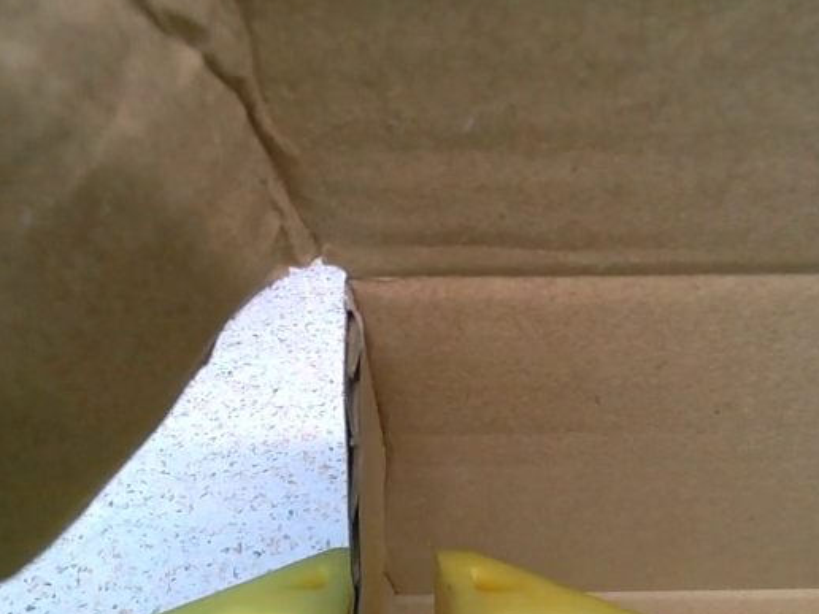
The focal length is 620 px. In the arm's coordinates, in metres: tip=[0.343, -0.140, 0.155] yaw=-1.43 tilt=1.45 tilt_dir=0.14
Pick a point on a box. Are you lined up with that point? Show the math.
Box: at (602, 197)
Going straight down, the gripper lands at: (400, 581)
Error right in the image ≈ 0.020 m
Error up in the image ≈ 0.001 m
Image right, in the arm's axes = (cos(yaw), sin(yaw)) = (cos(-1.43), sin(-1.43)) = (0.140, -0.990)
Image up, in the arm's axes = (-sin(yaw), cos(yaw)) = (0.990, 0.140)
Move = error right × image right + error up × image up = 0.020 × (0.140, -0.990) + 0.001 × (0.990, 0.140) = (0.004, -0.020) m
Target = tip + move = (0.343, -0.140) + (0.004, -0.020) = (0.347, -0.160) m
Length of the move = √(0.004² + (-0.020)²) = 0.02040 m
Lined up (within 0.02 m)? 0.02040 ≥ 0.02, so no
